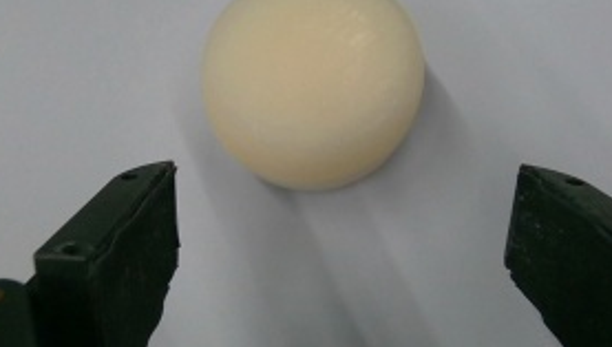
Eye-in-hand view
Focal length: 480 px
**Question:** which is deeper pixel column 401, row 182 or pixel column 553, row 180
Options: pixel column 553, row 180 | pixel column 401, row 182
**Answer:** pixel column 401, row 182

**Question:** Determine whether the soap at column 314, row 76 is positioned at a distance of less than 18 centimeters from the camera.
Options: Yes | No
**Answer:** Yes

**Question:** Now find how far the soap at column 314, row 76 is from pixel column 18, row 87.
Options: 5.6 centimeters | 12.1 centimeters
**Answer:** 12.1 centimeters

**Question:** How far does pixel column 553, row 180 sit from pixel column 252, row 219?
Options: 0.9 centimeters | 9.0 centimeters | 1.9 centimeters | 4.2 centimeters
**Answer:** 9.0 centimeters

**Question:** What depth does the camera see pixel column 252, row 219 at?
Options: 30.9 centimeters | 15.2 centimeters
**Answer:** 15.2 centimeters

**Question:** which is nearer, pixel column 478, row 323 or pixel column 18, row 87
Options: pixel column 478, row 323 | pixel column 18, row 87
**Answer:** pixel column 478, row 323

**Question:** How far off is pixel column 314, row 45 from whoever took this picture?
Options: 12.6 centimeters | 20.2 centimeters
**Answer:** 12.6 centimeters

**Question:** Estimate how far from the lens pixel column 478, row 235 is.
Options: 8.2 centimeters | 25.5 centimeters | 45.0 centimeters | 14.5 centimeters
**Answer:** 14.5 centimeters

